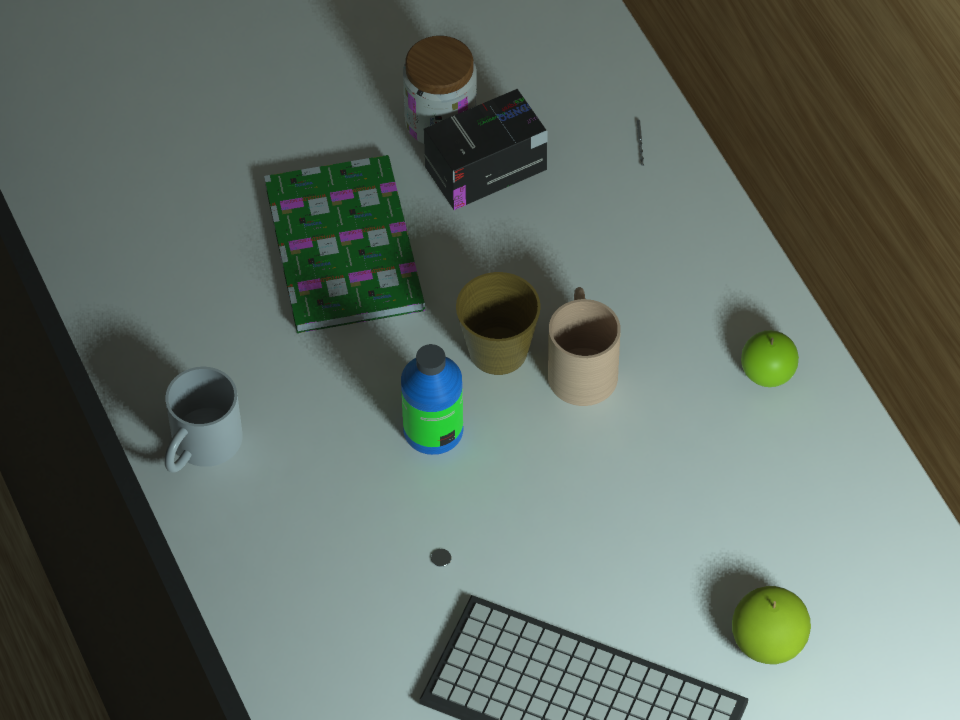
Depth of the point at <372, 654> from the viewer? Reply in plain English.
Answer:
Approximately 3.10 m.
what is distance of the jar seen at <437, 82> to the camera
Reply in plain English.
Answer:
Maybe 3.38 m.
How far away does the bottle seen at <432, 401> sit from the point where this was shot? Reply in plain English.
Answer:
Maybe 3.15 m.
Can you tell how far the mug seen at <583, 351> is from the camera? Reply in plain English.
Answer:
3.30 m or so.
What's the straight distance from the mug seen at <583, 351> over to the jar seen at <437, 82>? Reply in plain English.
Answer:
Straight line: 0.34 m.
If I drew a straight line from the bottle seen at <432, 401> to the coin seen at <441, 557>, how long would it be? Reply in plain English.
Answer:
Around 0.16 m, point to point.
